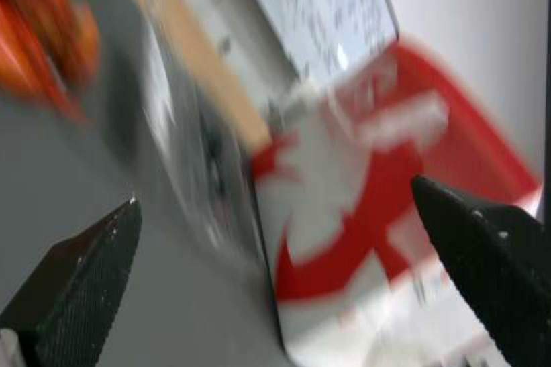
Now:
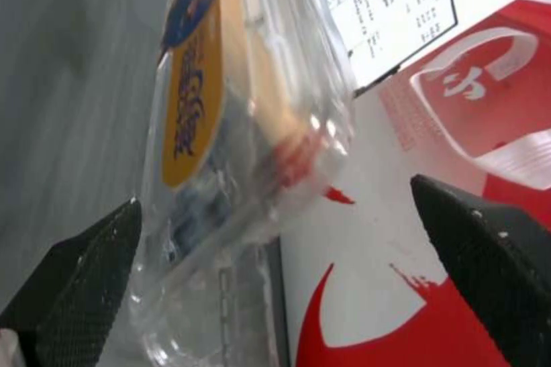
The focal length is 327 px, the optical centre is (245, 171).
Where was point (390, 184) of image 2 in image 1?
[323, 162]
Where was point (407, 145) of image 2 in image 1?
[331, 138]
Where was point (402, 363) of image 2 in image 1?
[331, 252]
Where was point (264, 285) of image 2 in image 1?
[253, 232]
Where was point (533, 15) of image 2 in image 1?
[396, 54]
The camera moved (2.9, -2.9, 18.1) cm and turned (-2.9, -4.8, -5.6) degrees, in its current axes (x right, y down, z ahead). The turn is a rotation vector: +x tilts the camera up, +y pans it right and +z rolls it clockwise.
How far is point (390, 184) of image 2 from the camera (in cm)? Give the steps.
In image 1: (323, 162)
Lens distortion: small
Without the rotation = (323, 162) rotated by (2.9, 4.8, 5.6) degrees = (354, 154)
Shift in x = 354 − 390 = -36 px
Pixels from centre = 354 − 245 = 109 px
Depth = (focal length × move right − pixels from centre × move ahead) / shift = (327 × 2.9 − 109 × 18.1) / (-36) = (948.3 − 1972.9) / (-36) = -1024.6 / (-36) = 28.5 cm
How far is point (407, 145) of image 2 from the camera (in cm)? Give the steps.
In image 1: (331, 138)
Lens distortion: small, but non-square pixels can throw off triangulation
Depth ≈ 28.9 cm
